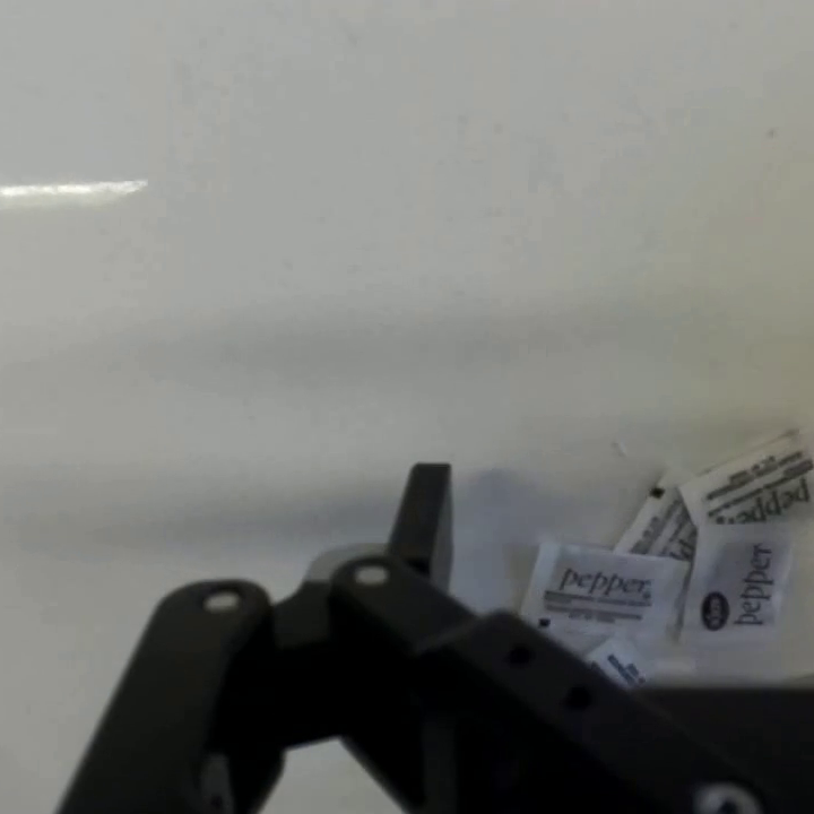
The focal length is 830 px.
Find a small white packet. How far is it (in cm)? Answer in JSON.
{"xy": [603, 591], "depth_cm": 20.2}
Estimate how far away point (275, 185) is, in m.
0.157
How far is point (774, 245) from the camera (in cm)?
17.3
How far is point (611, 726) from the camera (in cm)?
7.9
